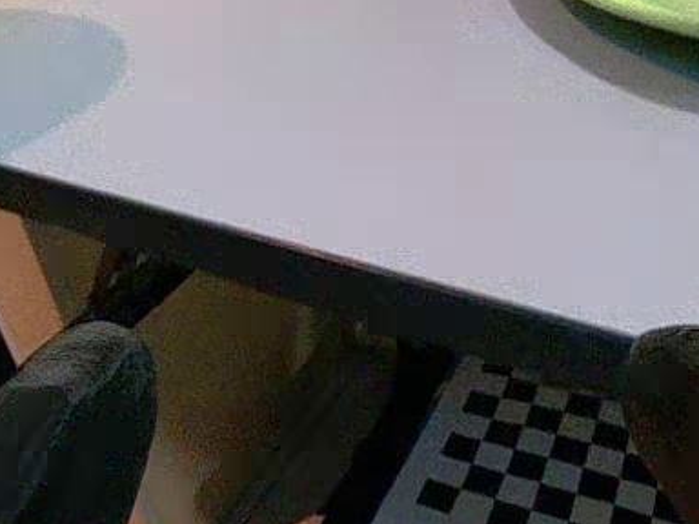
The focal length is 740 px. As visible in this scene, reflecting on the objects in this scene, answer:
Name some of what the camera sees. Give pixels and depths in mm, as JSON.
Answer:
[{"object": "black-and-white checkerboard board", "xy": [557, 497], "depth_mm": 604}]

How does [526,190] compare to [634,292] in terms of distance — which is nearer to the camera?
[634,292]

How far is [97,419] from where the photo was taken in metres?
0.075

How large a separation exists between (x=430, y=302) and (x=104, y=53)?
176mm

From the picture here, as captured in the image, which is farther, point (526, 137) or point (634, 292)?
point (526, 137)

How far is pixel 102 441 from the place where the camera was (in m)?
0.077

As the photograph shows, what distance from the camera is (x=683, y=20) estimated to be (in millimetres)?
211

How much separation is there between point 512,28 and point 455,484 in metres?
0.466

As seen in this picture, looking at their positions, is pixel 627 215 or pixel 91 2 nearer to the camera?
pixel 627 215

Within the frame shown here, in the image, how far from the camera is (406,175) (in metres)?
0.183

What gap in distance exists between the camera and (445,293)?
0.494ft

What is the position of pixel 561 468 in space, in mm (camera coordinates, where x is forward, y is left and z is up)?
(628, -182, -178)

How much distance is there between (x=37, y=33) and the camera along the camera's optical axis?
290 mm

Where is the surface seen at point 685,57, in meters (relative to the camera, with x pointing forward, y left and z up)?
(0.224, -0.100, 0.061)

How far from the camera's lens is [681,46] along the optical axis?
9.09 inches

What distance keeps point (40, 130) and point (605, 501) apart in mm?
537

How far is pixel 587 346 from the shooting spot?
0.458ft
